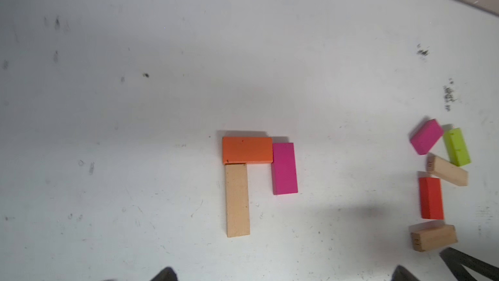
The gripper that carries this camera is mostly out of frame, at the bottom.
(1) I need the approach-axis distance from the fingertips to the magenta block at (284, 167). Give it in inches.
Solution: about 6.7 inches
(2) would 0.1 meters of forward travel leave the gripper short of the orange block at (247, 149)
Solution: yes
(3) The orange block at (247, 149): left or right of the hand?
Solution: left
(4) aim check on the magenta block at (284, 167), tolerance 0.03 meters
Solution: no
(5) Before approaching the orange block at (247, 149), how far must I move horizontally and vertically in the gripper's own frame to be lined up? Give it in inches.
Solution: left 1.6 inches, down 1.0 inches
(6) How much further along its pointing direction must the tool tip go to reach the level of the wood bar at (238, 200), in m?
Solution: about 0.135 meters
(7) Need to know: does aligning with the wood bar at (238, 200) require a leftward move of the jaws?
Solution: yes
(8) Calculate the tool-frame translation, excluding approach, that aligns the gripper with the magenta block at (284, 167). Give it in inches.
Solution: right 0.1 inches, down 1.9 inches
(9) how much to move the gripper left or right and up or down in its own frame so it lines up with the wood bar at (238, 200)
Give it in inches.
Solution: left 2.0 inches, down 2.7 inches
